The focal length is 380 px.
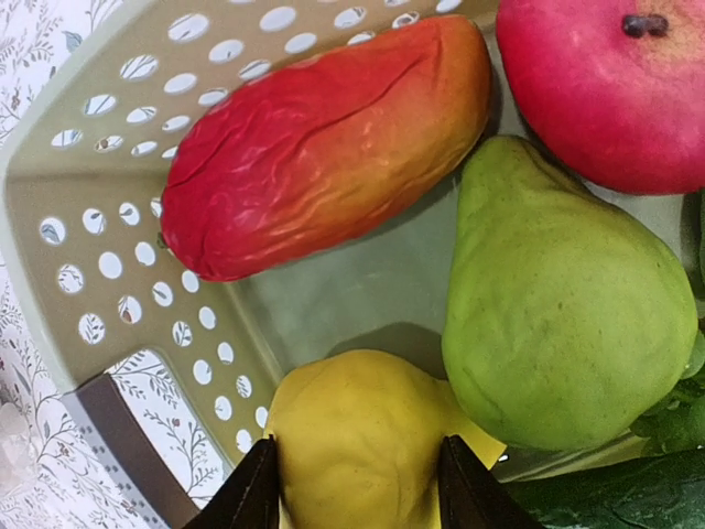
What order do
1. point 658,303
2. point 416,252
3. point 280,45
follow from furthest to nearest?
1. point 416,252
2. point 280,45
3. point 658,303

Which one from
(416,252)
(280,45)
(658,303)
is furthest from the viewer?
(416,252)

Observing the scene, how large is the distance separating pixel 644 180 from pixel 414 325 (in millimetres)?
93

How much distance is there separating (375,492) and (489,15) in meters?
0.143

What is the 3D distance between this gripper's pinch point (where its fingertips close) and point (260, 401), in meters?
0.059

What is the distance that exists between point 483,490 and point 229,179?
91 mm

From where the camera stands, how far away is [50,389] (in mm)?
201

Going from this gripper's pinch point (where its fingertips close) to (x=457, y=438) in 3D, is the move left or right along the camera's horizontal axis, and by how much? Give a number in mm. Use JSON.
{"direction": "right", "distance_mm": 25}

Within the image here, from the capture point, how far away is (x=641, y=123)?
5.5cm

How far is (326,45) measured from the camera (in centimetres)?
9.4

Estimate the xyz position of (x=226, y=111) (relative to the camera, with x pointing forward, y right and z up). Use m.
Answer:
(0.089, -0.033, 0.039)

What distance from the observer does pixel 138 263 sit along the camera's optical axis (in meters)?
0.107

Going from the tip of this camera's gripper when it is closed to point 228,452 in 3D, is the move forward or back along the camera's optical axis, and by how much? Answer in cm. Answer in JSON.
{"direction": "forward", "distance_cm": 1.8}

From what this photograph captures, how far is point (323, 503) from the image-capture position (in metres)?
0.078

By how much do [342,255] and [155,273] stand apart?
0.066 meters

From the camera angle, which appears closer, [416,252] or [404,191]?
[404,191]

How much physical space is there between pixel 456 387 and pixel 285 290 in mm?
80

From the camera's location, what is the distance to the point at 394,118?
81 mm

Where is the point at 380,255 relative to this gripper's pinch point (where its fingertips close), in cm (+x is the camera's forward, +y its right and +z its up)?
(4.0, 0.8, 5.5)

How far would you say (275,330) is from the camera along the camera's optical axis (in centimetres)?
14.8

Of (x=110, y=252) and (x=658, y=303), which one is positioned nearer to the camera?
(x=658, y=303)

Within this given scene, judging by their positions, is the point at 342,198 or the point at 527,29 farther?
the point at 342,198

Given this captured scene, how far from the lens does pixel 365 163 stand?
8.4cm

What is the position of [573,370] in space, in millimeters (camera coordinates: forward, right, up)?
(66, 45, -22)

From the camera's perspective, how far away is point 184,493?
0.285 feet

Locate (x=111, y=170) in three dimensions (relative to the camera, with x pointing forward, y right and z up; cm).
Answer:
(10.0, -7.7, 2.9)
